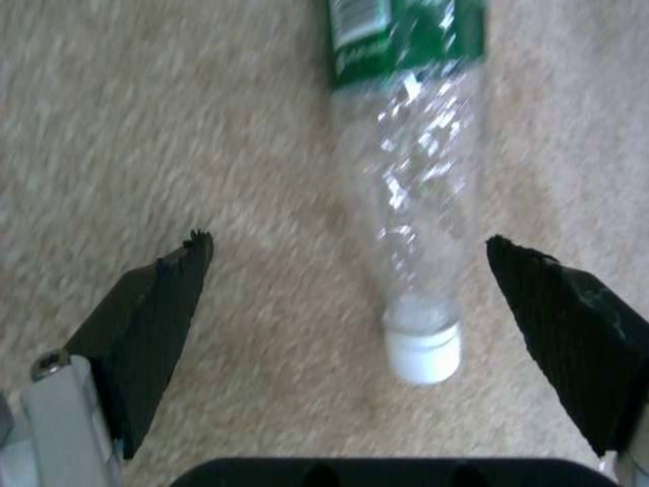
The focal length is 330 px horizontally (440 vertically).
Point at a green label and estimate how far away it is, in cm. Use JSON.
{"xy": [379, 38], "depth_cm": 10.4}
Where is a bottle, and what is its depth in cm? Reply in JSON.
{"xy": [406, 66], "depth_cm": 10.4}
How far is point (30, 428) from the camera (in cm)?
5.7
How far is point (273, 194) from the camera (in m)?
0.133
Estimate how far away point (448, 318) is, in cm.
13.8
